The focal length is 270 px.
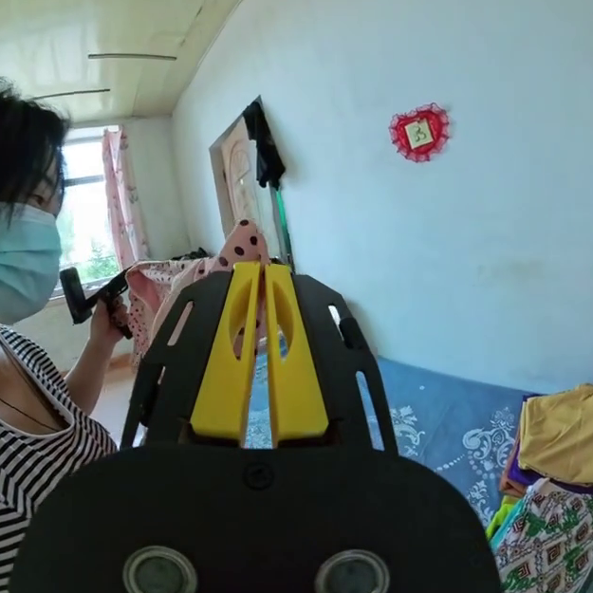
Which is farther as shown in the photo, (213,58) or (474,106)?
(213,58)

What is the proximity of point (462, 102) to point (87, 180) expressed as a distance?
175.90 inches

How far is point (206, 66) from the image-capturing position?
2.184 meters

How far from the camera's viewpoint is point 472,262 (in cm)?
116.9

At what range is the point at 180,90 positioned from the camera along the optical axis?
2616mm

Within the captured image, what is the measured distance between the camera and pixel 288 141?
1.794 m

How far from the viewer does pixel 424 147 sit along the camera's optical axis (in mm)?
1156

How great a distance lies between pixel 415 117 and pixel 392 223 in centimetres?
59.5

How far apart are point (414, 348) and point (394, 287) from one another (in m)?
0.389

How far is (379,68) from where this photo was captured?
1.108m

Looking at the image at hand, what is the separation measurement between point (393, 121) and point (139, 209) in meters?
3.494

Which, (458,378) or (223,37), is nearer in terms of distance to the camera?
(458,378)

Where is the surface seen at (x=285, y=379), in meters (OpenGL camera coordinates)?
(-0.003, -0.023, -0.073)

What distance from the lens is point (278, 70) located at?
157.7 cm

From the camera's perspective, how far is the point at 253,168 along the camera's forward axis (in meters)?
2.203

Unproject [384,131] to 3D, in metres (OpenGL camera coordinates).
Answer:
(0.518, 0.895, -1.270)

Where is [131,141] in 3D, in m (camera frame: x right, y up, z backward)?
(-2.392, 2.268, -2.995)

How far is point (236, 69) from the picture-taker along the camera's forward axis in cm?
187.7

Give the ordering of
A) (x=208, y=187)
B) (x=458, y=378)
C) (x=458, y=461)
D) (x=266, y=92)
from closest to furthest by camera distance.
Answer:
(x=458, y=461) → (x=458, y=378) → (x=266, y=92) → (x=208, y=187)

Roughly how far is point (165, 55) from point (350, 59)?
216.5cm

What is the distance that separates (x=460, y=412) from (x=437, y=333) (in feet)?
1.525

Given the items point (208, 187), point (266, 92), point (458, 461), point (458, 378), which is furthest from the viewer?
point (208, 187)
